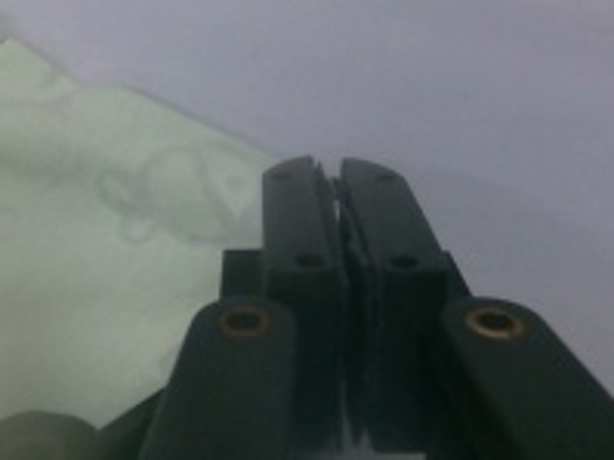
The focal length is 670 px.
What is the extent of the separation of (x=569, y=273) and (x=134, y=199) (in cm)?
7.9

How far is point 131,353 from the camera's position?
0.10 meters

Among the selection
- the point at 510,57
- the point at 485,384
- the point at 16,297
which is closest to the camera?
the point at 485,384

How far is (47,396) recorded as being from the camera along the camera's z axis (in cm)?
9.6

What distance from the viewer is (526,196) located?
0.13 meters

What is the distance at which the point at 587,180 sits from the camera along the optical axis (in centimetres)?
12.8

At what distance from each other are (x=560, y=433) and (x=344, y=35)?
0.347ft

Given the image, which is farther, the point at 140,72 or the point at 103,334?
the point at 140,72

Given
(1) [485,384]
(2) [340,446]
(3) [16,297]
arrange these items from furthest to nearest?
(3) [16,297]
(2) [340,446]
(1) [485,384]

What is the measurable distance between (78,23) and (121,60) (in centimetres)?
1.6

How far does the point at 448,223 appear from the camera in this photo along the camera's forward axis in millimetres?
124

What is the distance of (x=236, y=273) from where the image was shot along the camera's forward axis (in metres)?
0.08

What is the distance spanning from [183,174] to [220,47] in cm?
3.5

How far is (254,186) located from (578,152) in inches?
2.54

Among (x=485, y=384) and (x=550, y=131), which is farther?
(x=550, y=131)

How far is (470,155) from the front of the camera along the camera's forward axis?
0.13 m

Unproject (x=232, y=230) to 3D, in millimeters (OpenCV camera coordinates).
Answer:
(-12, 0, 104)

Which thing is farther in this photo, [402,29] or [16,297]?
[402,29]

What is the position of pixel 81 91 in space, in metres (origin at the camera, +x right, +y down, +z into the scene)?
(-0.047, -0.029, 0.136)

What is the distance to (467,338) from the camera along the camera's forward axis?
0.224 feet

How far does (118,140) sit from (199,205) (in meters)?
0.03

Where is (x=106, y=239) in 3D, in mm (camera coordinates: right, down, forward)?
(-37, 2, 123)

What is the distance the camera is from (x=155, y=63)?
14.1cm
